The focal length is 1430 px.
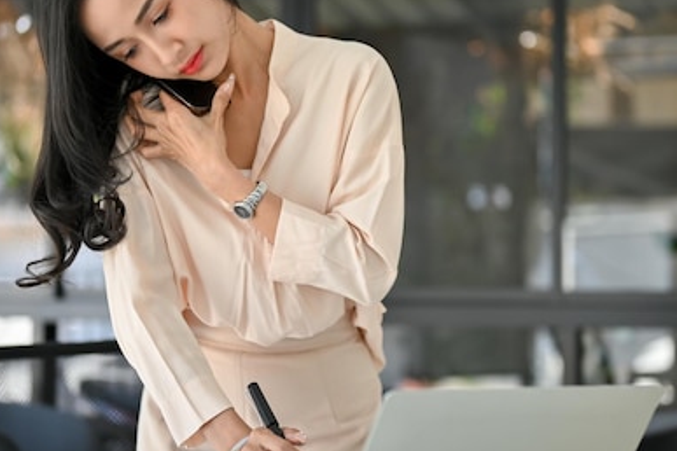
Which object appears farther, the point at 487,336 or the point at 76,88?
the point at 487,336

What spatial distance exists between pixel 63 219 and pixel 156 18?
31cm

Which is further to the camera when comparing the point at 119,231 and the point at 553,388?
the point at 119,231

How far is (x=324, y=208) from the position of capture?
6.63 feet

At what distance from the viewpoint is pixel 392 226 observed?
6.29ft

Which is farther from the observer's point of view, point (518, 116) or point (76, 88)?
point (518, 116)

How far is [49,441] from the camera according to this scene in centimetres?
408

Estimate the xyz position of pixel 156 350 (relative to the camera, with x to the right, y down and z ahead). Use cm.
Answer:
(-24, 17, 190)

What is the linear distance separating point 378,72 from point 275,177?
0.69 ft

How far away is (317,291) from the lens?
2011 millimetres

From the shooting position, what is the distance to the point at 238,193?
6.23 feet

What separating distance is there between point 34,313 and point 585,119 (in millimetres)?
4085

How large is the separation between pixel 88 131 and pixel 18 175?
4.04m

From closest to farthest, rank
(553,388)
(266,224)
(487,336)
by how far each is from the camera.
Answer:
1. (553,388)
2. (266,224)
3. (487,336)

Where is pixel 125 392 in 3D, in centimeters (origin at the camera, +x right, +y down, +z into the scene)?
(-75, 58, 501)

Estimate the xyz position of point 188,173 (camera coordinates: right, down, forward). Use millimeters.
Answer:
(-216, -74, 2046)

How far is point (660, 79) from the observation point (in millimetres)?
7621

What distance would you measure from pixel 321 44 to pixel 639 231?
538 cm

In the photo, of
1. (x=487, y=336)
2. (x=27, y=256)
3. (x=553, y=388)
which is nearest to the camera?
(x=553, y=388)

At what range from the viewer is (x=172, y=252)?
202cm

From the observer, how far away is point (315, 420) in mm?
2041

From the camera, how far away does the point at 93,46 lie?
2003mm

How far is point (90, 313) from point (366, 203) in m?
2.73
